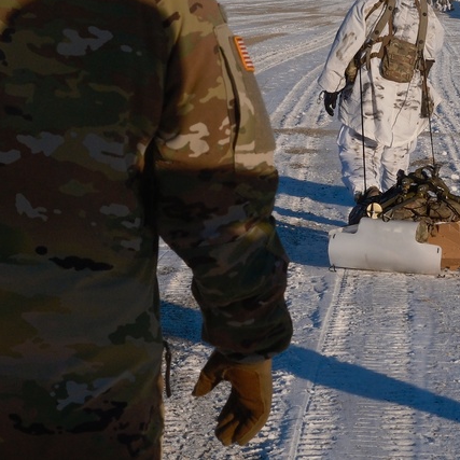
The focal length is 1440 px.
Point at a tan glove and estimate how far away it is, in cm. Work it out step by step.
Location: (241, 396)
Opposite edges: (225, 359), (248, 442)
Apparent size = √((248 - 225)² + (442 - 359)²) = 86 px
Actual size ≈ 12.8 cm
Depth = focal length × actual size / apparent size = 1440 × 12.8 / 86 = 214.3 cm
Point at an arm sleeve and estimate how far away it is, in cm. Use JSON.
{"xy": [219, 169], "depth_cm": 202.0}
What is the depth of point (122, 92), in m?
1.96
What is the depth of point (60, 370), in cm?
196.6
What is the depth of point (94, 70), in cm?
194.2
